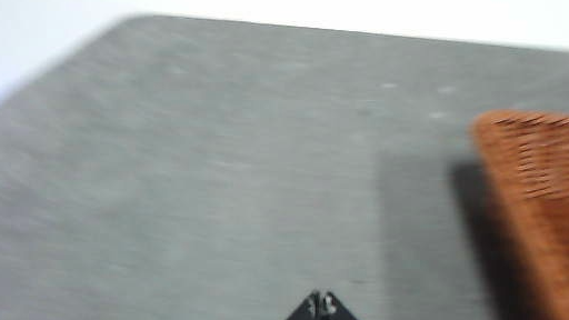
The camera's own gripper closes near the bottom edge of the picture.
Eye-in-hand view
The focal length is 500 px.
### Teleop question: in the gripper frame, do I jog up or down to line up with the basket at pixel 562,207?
down

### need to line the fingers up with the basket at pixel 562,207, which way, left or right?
right

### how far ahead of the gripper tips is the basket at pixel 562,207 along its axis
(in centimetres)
23.7

